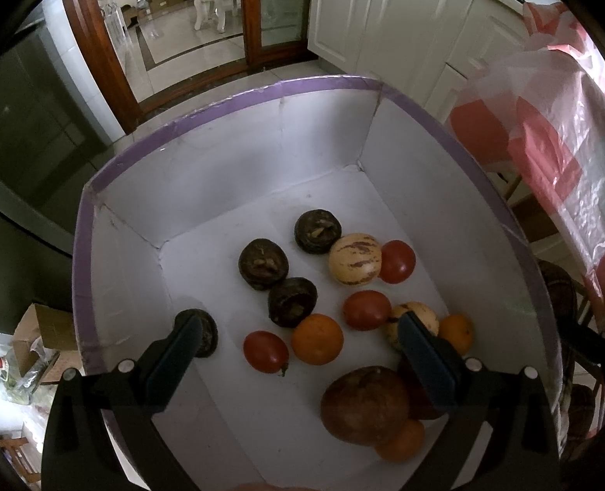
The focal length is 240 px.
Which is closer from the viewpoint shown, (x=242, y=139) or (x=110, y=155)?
(x=242, y=139)

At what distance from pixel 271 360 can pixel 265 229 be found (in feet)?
0.384

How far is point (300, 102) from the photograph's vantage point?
6.16 inches

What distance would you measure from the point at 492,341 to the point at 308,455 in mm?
191

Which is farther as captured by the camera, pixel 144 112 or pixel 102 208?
pixel 144 112

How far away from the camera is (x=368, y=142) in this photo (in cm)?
21.5

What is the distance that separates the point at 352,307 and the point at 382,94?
17.4 cm

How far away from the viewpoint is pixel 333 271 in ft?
0.616

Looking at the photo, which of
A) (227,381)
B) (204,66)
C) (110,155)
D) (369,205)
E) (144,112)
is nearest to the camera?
(227,381)

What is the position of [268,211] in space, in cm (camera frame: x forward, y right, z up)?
(22.8, -3.3, 3.3)

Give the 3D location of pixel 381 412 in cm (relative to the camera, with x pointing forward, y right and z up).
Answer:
(12.0, 5.1, -10.6)

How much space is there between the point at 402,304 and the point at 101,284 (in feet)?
0.727

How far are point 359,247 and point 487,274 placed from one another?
108 millimetres

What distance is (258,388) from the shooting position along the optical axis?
172 millimetres

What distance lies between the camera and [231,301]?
0.649 feet

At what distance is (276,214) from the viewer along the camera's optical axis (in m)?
0.227

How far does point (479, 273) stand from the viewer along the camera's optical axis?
0.153m

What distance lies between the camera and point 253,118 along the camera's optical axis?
6.00 inches

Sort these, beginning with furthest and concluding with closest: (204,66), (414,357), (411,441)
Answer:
(204,66), (411,441), (414,357)

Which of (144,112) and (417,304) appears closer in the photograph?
(417,304)

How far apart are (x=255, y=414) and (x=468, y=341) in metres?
0.195

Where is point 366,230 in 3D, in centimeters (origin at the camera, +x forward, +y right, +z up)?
(22.5, 6.1, 1.4)

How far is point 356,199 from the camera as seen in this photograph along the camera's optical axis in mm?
237
